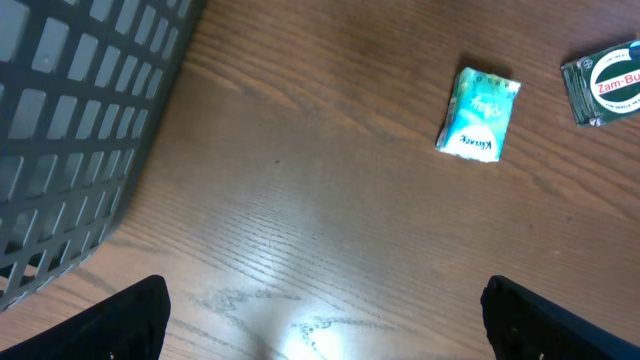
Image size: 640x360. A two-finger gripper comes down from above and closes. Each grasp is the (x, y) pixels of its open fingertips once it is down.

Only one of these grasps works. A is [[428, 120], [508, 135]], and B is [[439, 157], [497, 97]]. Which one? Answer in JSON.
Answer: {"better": "A", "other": "finger_hits_object"}

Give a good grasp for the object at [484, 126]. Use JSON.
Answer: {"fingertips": [[431, 109], [509, 132]]}

